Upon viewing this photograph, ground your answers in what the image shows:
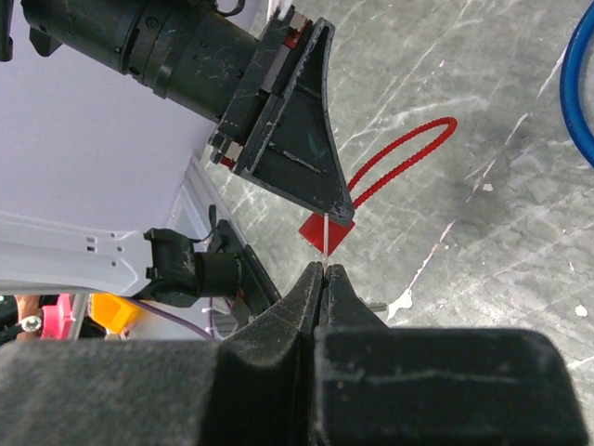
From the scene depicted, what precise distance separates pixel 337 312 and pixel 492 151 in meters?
0.272

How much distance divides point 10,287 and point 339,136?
1.166 feet

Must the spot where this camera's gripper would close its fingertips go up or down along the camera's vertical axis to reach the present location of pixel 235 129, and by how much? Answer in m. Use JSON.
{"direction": "up", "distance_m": 0.068}

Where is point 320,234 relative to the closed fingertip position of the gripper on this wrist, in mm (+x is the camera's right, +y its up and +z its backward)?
(5, 10, -125)

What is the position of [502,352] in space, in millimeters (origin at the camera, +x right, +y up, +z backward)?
(17, -11, -31)

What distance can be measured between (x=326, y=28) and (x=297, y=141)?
65 millimetres

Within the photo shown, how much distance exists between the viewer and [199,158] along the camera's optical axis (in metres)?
0.782

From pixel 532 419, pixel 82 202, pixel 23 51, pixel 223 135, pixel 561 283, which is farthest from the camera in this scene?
pixel 82 202

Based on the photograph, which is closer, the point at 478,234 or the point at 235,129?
the point at 235,129

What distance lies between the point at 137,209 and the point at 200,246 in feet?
0.601

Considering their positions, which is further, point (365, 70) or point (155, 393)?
point (365, 70)

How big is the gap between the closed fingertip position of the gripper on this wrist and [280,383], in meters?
0.102

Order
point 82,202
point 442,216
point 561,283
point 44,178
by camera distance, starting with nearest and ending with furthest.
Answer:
point 561,283 < point 442,216 < point 44,178 < point 82,202

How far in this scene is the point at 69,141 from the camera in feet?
2.239

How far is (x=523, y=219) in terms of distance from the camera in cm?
28.3

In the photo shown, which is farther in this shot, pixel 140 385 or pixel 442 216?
pixel 442 216

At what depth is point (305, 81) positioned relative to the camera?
0.232 metres

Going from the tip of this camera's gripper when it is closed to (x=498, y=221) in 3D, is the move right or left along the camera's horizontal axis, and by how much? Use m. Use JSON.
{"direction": "right", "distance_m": 0.146}

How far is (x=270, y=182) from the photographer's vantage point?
23.8 centimetres

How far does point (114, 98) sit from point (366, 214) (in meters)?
0.482

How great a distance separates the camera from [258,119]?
0.733 ft

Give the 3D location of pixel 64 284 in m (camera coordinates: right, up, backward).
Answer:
(-0.232, -0.062, -0.433)

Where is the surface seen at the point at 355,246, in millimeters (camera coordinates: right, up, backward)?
(63, -25, -422)

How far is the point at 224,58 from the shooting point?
223mm

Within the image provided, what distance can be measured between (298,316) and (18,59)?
0.673m

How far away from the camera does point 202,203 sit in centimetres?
72.9

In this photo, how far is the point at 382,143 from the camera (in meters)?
0.406
